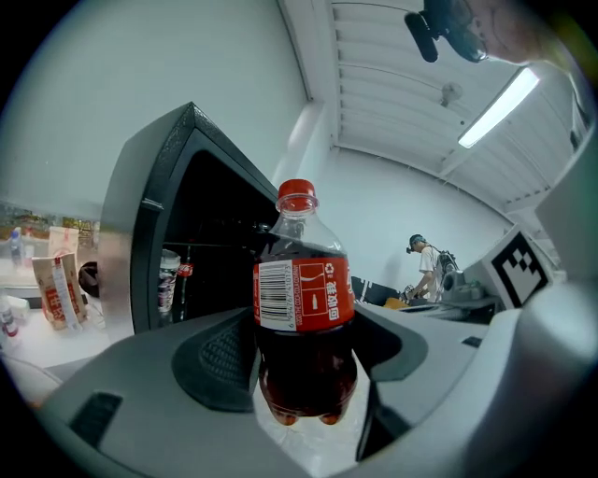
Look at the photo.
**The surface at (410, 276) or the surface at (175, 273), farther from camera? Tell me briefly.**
The surface at (410, 276).

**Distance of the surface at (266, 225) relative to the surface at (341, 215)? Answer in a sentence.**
It comes to 75.0 inches.

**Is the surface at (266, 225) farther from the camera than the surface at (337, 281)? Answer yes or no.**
yes

